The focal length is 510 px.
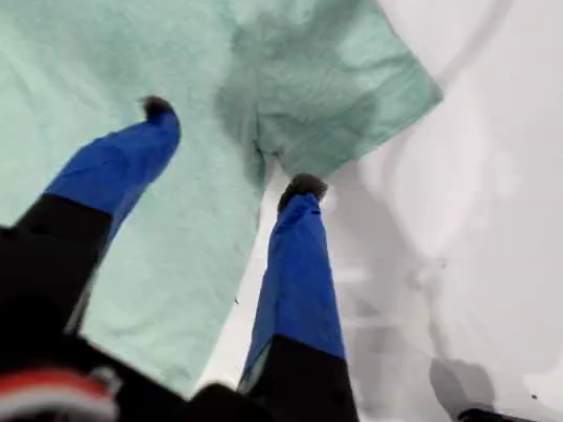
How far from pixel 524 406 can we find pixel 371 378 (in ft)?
0.25

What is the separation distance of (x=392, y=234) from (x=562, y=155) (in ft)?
0.26

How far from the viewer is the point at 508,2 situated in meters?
0.20

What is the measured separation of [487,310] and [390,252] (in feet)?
0.17

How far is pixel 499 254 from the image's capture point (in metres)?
0.23

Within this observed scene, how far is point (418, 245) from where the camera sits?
24.4 cm

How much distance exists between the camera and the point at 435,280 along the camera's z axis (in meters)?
0.25

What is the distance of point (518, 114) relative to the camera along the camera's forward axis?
0.696ft

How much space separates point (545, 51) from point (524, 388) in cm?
15.3

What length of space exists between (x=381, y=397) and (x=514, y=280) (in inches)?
3.98

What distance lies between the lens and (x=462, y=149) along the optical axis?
224 mm

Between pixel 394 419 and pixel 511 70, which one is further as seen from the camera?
pixel 394 419

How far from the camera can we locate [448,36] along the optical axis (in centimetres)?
21.1

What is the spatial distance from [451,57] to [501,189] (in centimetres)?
6.0

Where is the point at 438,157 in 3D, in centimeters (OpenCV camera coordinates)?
(6.9, -2.4, 22.8)

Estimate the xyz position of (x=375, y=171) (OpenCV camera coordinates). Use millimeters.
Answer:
(43, -18, 237)

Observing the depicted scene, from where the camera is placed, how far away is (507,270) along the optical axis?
0.23 m

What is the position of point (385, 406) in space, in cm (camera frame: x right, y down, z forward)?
(5.8, 11.0, 28.5)

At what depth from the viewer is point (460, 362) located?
25.3cm
